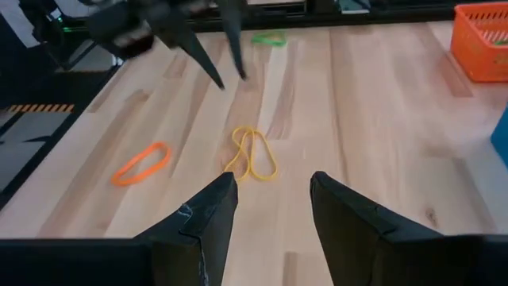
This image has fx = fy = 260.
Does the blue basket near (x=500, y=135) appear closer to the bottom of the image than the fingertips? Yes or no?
no
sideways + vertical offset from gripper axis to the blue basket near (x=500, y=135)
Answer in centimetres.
right: 23.6 centimetres and down: 2.9 centimetres
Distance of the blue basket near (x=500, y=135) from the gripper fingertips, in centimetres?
around 27.8 centimetres
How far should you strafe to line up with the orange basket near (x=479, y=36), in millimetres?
right: 260 millimetres
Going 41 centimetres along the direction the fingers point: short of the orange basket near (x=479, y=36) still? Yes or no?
no
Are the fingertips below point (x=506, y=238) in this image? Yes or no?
no
